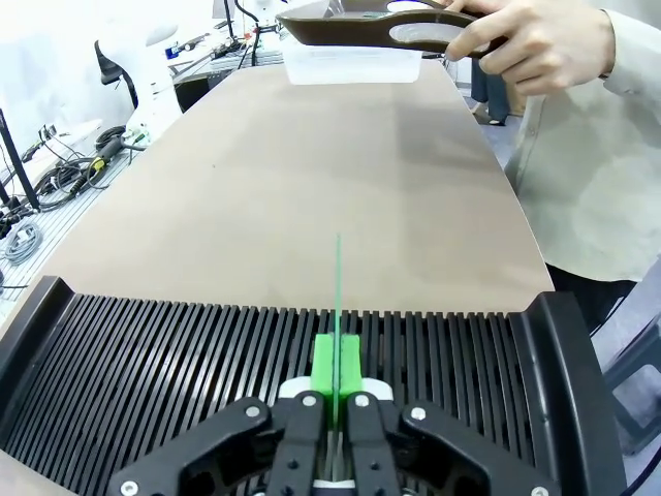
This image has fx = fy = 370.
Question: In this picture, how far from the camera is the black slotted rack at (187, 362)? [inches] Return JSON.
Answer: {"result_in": 9.8}

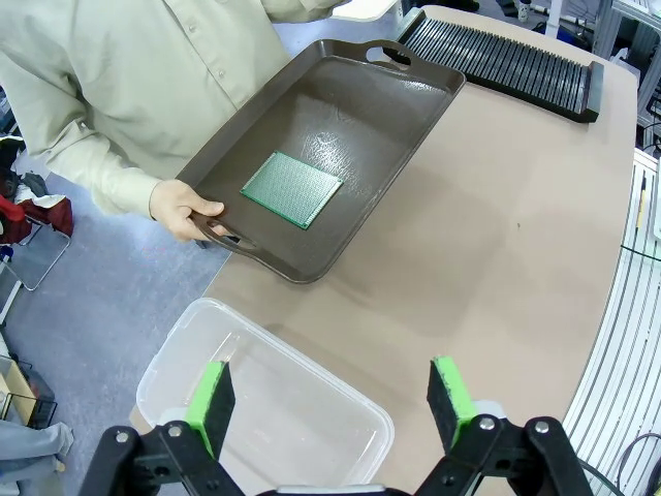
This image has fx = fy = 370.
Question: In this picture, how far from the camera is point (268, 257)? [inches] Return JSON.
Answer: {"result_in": 17.4}

